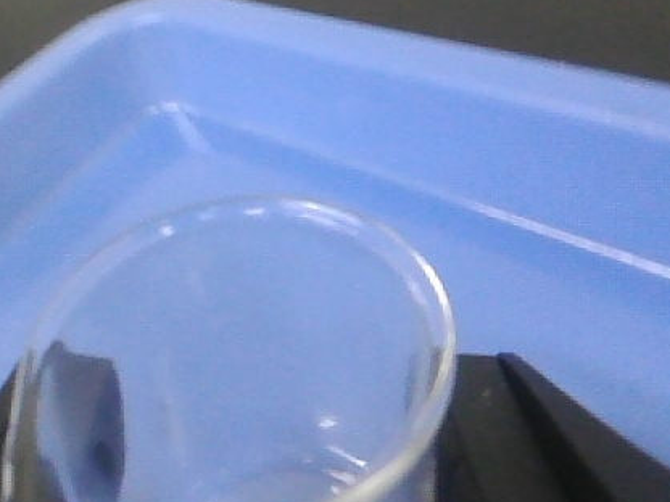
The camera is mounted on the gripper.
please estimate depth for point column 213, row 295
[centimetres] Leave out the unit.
12.7
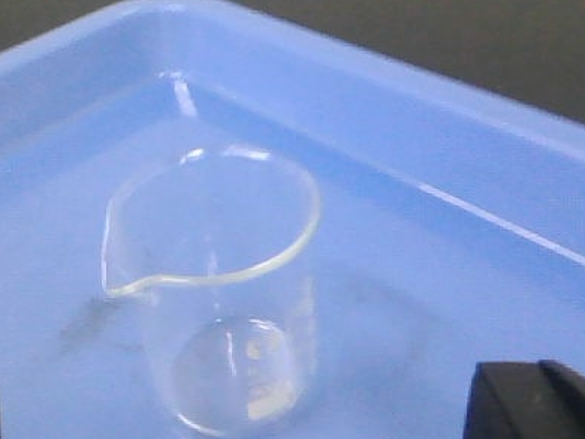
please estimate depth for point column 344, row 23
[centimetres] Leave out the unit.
38.5
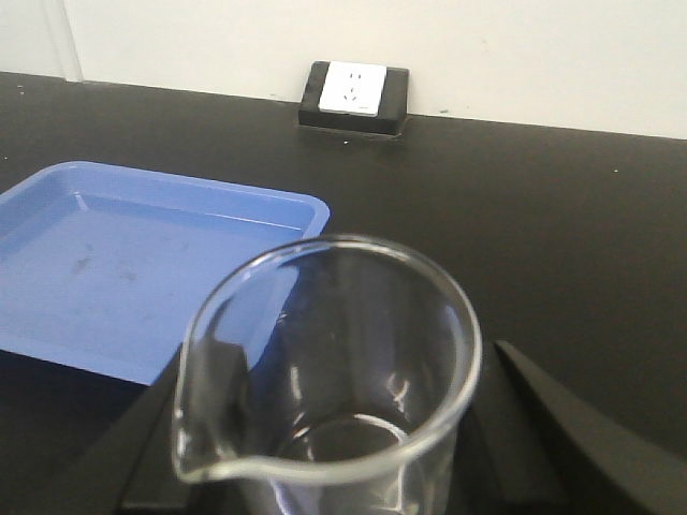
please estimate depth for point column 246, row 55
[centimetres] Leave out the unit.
84.2
